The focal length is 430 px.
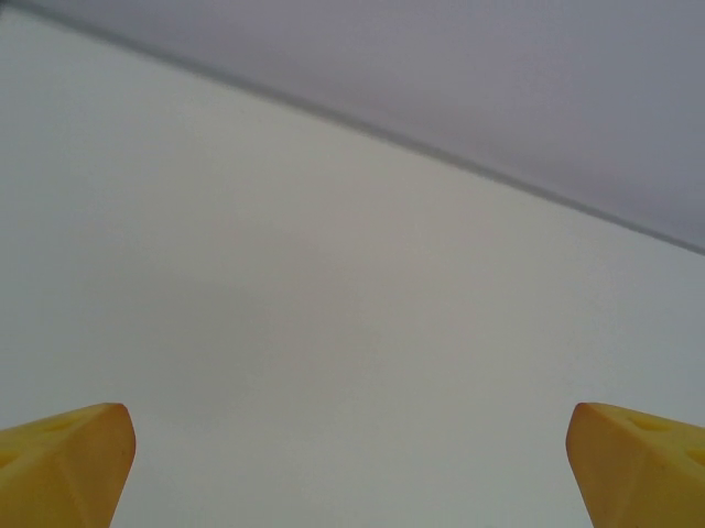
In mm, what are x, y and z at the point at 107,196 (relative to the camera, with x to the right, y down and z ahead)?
(-168, -47, 299)

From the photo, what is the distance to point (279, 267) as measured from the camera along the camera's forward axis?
313mm

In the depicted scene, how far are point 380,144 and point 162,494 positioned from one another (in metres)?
0.35

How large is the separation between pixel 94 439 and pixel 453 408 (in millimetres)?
252

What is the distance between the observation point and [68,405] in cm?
22.1

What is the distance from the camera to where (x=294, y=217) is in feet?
1.13

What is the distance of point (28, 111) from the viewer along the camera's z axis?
1.040ft

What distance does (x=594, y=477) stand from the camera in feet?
0.28

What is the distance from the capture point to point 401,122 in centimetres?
45.6

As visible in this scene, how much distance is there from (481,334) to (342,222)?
144 mm

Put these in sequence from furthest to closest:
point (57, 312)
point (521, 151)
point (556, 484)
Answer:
point (521, 151) > point (556, 484) > point (57, 312)

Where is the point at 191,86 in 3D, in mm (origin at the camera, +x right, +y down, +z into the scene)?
(-145, -164, 396)

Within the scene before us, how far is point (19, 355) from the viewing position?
0.741 feet

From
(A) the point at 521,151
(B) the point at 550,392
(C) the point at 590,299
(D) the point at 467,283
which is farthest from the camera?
(A) the point at 521,151

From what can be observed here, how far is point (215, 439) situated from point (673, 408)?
1.223 ft

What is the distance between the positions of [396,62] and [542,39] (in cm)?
13.2

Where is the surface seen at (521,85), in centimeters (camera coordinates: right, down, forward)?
(17.0, -17.6, 42.1)

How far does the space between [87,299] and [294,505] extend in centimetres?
16.8

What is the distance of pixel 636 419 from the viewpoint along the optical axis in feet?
0.27

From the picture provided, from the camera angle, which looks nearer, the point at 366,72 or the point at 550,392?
the point at 550,392

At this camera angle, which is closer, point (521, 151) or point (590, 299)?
point (590, 299)

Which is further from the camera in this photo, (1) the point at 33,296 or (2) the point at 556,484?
(2) the point at 556,484

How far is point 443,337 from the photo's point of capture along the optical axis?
326 mm
